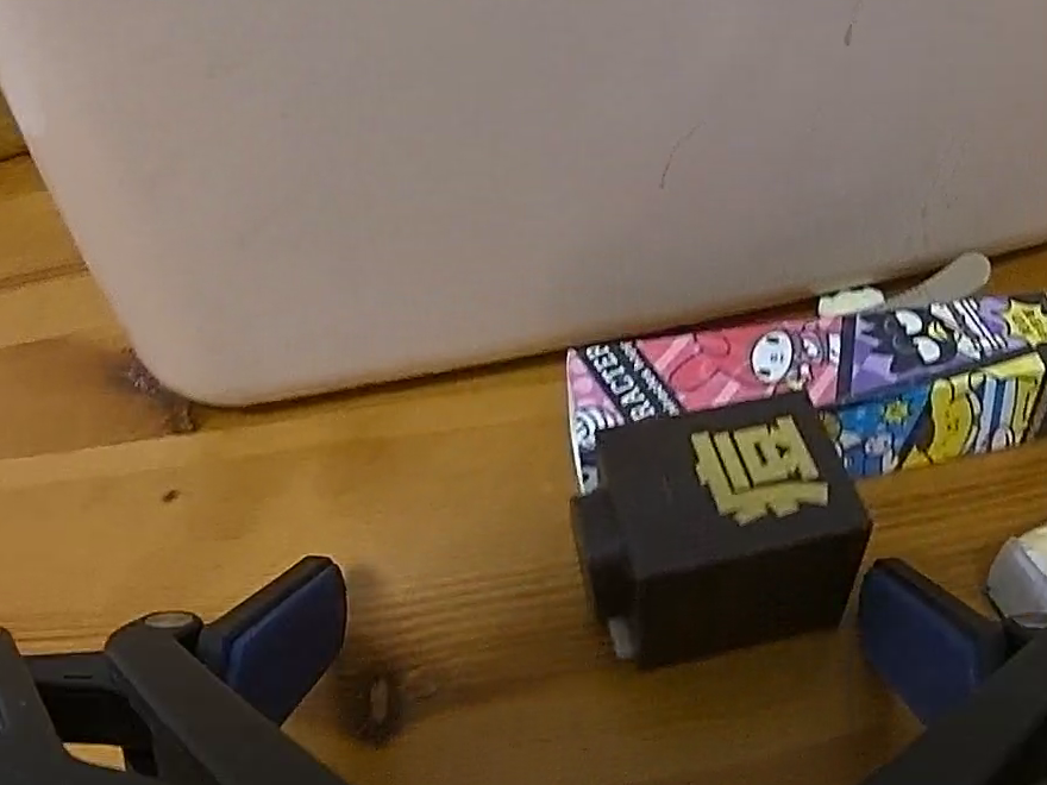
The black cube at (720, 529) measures 47 millimetres across.
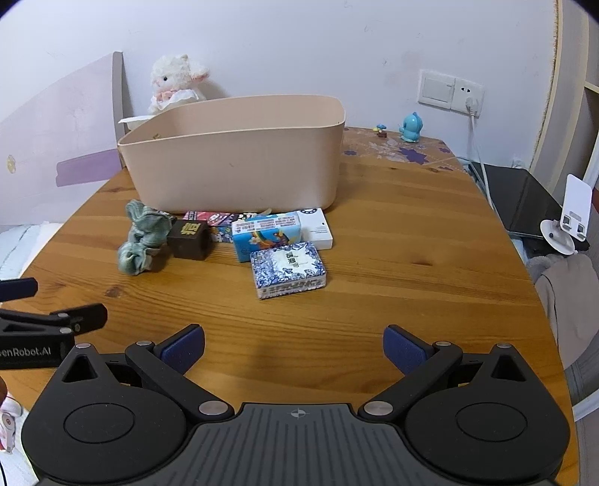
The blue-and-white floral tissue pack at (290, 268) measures 65 millimetres across.
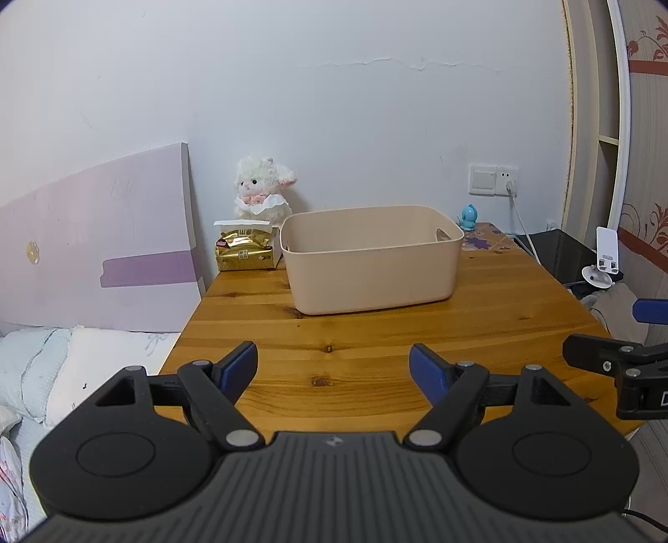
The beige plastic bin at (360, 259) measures 272 millimetres across.
